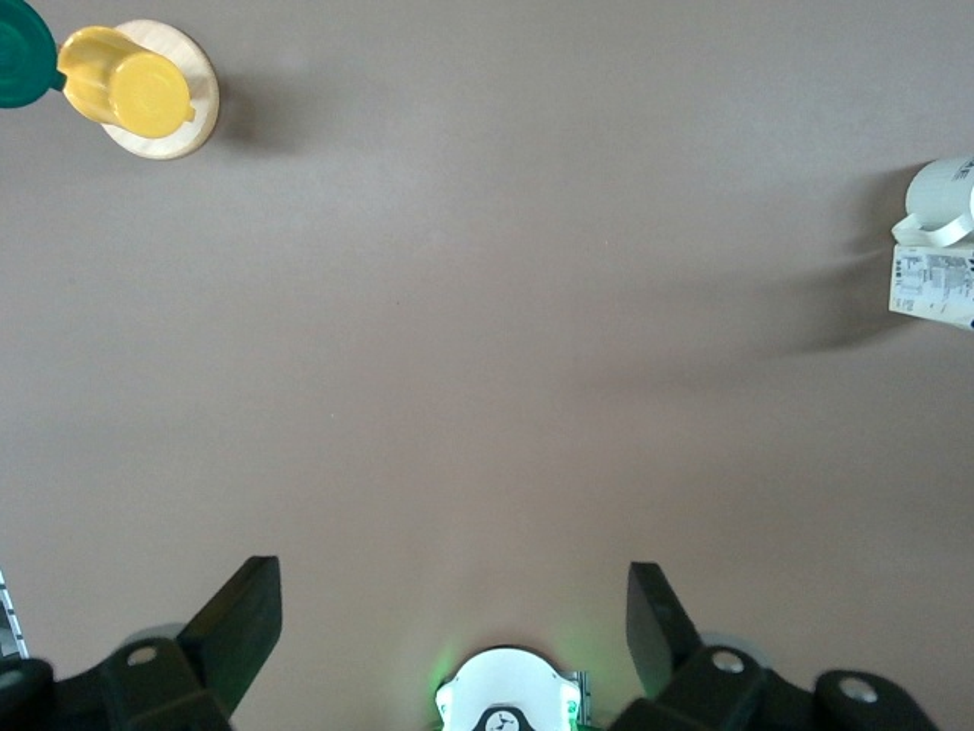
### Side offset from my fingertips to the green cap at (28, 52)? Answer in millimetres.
283 mm to the left

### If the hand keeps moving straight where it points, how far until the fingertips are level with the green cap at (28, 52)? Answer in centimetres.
22.9 cm

